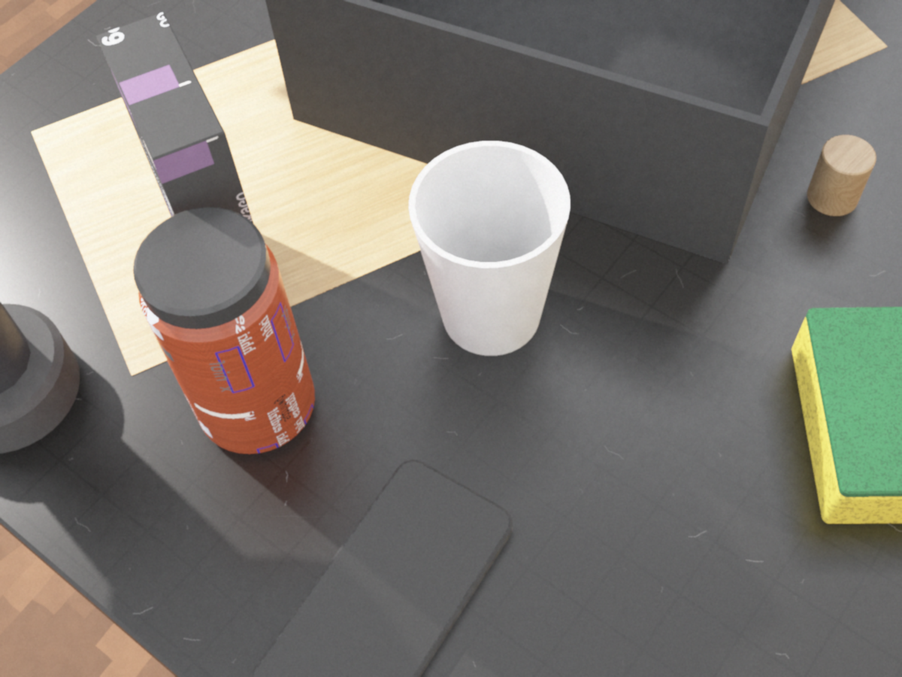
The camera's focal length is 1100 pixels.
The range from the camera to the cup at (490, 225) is 629 mm.
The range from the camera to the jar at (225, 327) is 504 mm.
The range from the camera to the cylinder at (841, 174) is 647 mm.
